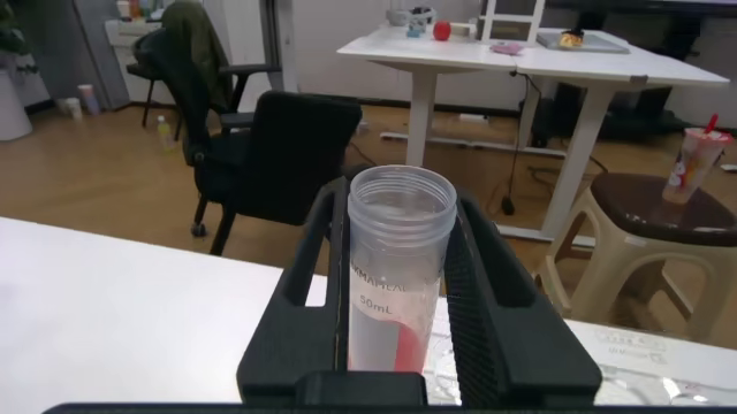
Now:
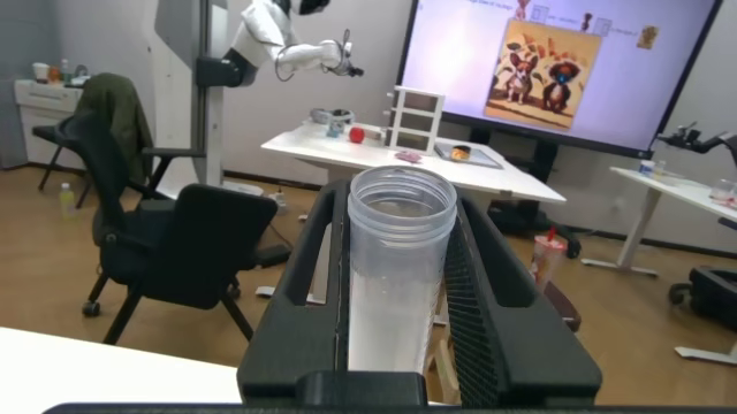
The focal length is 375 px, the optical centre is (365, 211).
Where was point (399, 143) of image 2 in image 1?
[492, 35]
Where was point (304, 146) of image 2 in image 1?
[383, 48]
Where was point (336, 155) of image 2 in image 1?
[421, 55]
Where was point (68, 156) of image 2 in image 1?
[161, 91]
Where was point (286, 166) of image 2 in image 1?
[363, 82]
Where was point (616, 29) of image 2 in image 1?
out of view
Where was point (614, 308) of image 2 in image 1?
out of view
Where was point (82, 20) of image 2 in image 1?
out of view
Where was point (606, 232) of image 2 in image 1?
out of view
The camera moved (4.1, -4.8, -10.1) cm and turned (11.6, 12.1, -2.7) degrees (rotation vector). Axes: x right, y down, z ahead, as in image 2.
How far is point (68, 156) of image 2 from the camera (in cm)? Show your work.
Same point in image 1: (161, 91)
Lens distortion: small
Without the rotation = (161, 91) rotated by (-11.6, -12.1, 2.7) degrees = (62, 147)
Shift in y = 147 − 156 = -9 px, too small to triangulate
Depth ≈ 271.5 cm
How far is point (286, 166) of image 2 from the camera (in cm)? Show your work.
Same point in image 1: (363, 82)
Lens distortion: small
Without the rotation = (363, 82) rotated by (-11.6, -12.1, 2.7) degrees = (289, 159)
Shift in y = 159 − 166 = -7 px, too small to triangulate
Depth ≈ 318.7 cm
